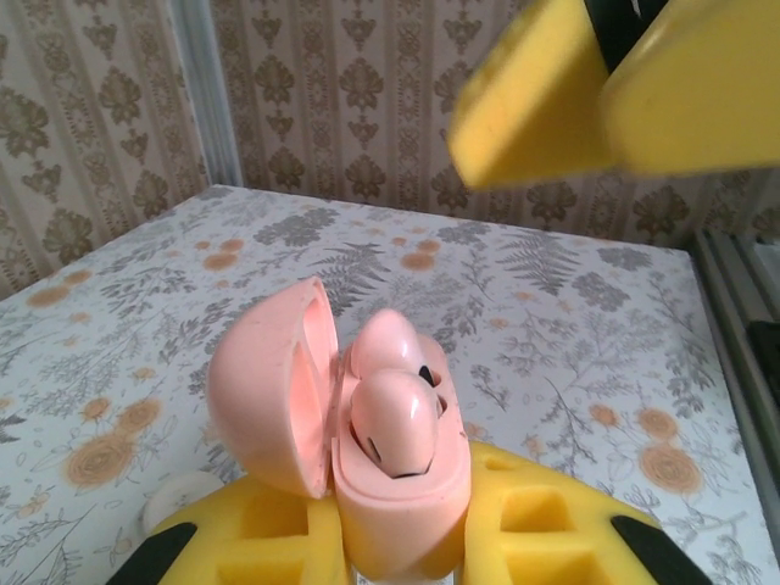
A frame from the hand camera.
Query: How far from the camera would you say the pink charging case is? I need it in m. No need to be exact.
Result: 0.06 m
